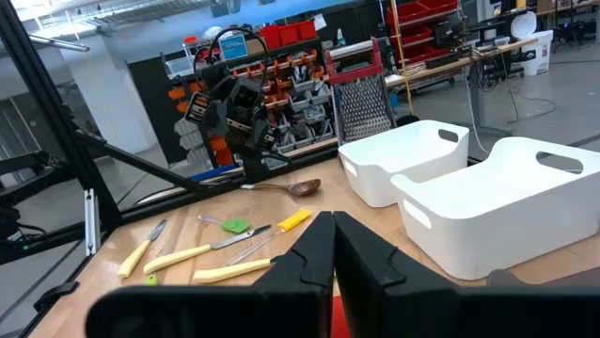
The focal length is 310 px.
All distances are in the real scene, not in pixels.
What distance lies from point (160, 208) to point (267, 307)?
2.589 feet

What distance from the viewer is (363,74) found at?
63.8 centimetres

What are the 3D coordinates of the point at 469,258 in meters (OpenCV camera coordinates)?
(0.168, 0.088, 0.299)

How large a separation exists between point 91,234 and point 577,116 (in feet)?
12.439

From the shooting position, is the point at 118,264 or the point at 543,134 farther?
the point at 543,134

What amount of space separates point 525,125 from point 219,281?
11.439 feet

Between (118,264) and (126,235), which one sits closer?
(118,264)

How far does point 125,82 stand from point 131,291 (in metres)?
5.451

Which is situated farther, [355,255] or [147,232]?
[147,232]

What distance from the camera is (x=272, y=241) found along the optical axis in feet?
1.610

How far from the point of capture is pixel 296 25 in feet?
7.457

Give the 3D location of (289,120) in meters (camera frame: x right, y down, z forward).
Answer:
(-0.087, -0.396, 2.490)

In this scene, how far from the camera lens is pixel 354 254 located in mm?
75

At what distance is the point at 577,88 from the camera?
3516 mm

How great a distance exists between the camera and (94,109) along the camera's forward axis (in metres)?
4.631

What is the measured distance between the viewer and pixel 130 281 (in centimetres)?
48.4

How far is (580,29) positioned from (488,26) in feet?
8.588

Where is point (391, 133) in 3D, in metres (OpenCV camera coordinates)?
(0.177, -0.069, 0.591)

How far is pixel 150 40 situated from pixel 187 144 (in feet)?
8.725

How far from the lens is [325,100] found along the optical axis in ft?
7.845

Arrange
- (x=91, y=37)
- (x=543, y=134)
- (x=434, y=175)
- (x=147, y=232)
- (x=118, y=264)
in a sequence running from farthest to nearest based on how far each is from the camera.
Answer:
(x=91, y=37), (x=543, y=134), (x=147, y=232), (x=118, y=264), (x=434, y=175)

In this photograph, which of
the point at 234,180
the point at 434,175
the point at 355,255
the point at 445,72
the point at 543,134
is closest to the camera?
the point at 355,255

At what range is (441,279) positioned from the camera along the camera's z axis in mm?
60
